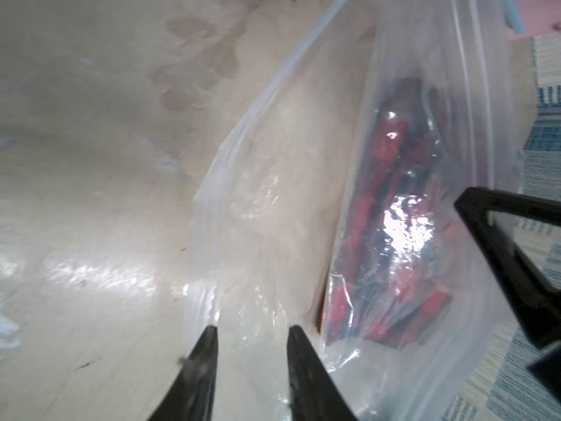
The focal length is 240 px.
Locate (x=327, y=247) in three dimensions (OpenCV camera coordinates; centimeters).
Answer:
(4.4, 3.4, 23.9)

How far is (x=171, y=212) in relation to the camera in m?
0.149

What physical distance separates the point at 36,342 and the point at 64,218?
0.071 metres

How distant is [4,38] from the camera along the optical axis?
0.290ft

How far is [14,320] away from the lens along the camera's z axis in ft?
0.372

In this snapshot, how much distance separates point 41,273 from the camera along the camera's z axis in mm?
116

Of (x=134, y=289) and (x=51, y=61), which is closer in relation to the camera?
(x=51, y=61)

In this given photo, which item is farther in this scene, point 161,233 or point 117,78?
point 161,233

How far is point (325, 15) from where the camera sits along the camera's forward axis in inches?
7.18

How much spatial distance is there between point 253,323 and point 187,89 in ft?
0.590

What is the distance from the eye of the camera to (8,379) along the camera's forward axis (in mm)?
118

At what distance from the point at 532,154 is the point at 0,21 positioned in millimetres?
960

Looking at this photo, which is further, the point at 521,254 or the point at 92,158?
the point at 521,254

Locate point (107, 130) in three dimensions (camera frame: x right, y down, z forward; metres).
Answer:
(-0.094, -0.041, 0.118)

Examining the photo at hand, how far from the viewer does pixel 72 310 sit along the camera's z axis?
129mm

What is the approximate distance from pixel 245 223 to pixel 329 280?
0.369ft

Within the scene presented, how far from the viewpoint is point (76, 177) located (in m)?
0.115

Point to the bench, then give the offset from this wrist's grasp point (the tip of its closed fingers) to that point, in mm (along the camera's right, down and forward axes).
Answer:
(39, 183), offset (-112, -61, 11)
